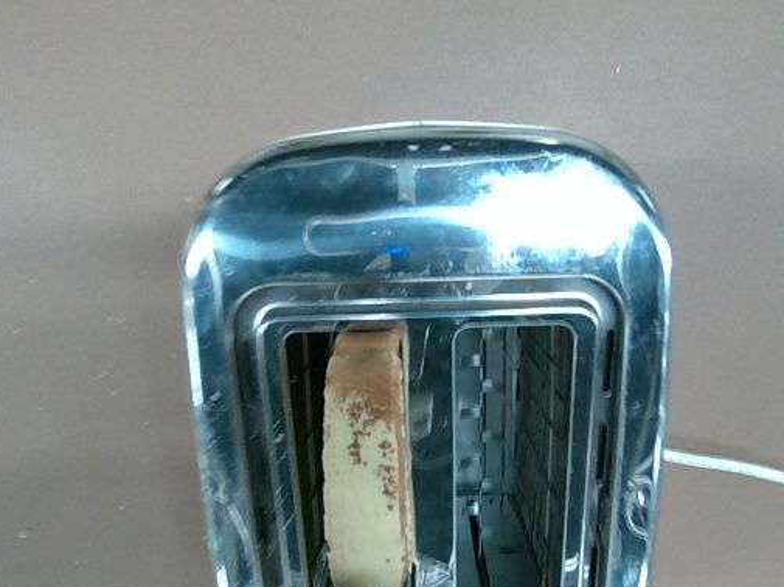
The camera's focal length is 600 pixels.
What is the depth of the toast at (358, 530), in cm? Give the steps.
Actual size: about 2.1 cm
Edge pixels: (325, 532), (412, 529)
Size in the image = sqrt((412 - 325)^2 + (532 - 529)^2) = 87 px
Distance from the camera = focal length * actual size / size in the image = 600 * 2.1 / 87 = 14.5 cm
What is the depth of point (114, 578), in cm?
41.5
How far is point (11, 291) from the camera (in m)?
0.356
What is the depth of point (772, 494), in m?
0.396
